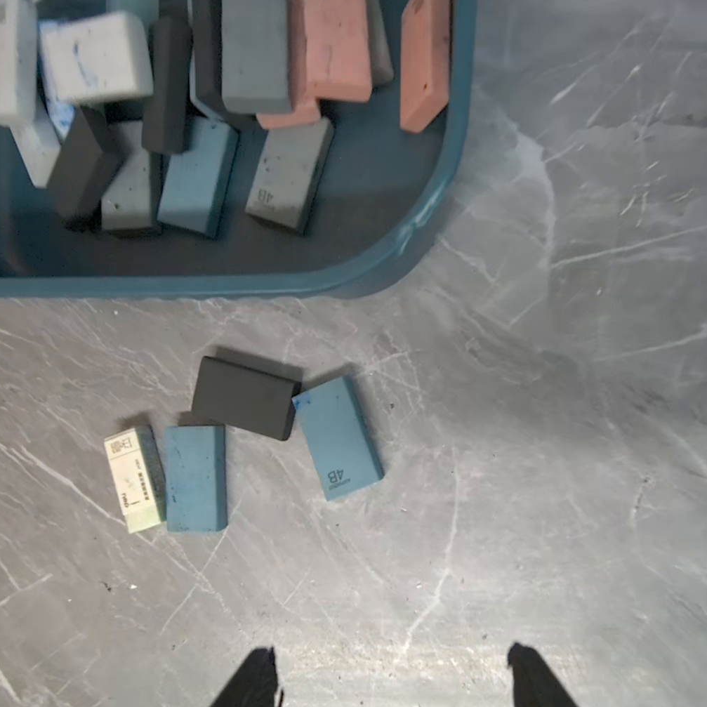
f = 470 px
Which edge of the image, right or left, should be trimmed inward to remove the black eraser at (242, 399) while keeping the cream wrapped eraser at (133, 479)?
right
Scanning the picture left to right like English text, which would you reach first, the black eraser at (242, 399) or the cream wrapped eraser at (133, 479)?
the cream wrapped eraser
